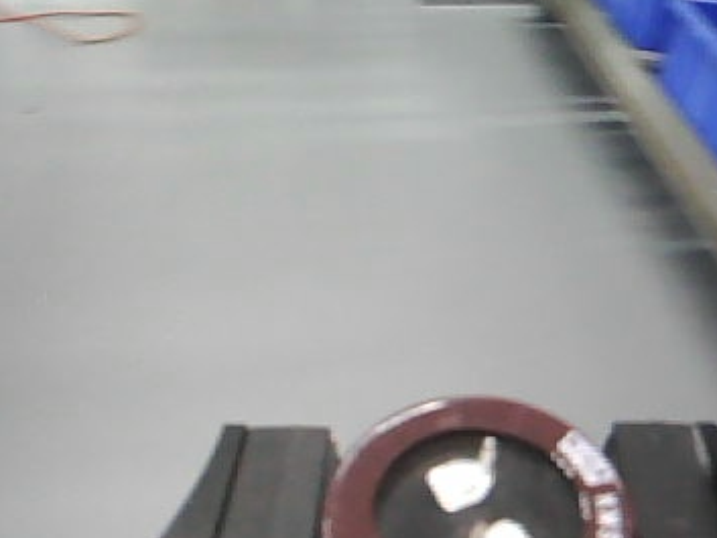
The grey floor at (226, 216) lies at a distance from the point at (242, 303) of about 26 cm.
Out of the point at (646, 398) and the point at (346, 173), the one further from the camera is the point at (346, 173).
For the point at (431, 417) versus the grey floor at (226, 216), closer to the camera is the point at (431, 417).
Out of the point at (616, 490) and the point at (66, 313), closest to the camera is the point at (616, 490).
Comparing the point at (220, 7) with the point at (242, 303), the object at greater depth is the point at (220, 7).
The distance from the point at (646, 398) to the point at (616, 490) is 151 cm.
